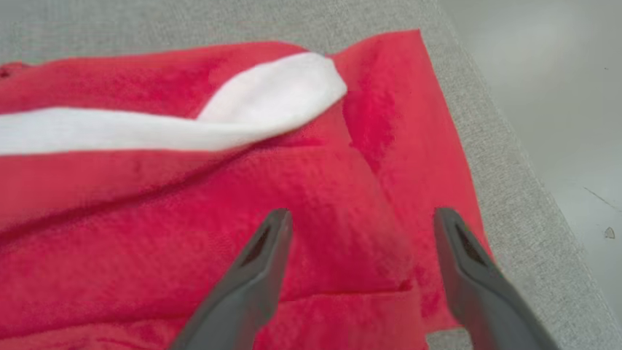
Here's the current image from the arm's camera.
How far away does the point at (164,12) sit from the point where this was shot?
184 millimeters
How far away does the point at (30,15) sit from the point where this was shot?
180 millimeters
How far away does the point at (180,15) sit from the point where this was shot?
184 millimeters
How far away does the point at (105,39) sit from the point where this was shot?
180 millimeters
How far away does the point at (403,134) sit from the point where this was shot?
156 millimeters
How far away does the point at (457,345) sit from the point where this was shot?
146 millimeters
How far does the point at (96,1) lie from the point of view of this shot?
184 millimeters
